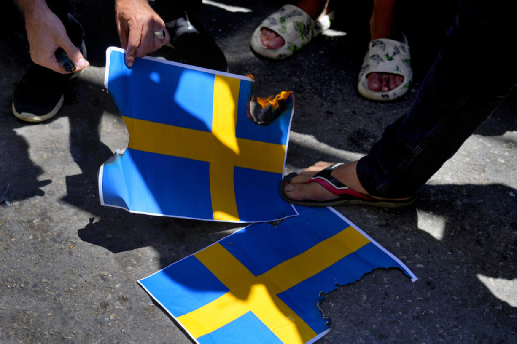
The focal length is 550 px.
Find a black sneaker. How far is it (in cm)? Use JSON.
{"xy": [44, 86], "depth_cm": 116.0}
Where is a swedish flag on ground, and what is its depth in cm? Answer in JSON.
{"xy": [192, 145], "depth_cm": 100.8}
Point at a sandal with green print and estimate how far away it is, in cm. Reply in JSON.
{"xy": [289, 31], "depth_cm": 133.3}
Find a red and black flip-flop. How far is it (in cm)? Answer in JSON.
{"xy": [340, 191], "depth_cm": 99.3}
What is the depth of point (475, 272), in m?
0.918
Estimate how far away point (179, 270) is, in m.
0.894
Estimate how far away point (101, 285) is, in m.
0.876
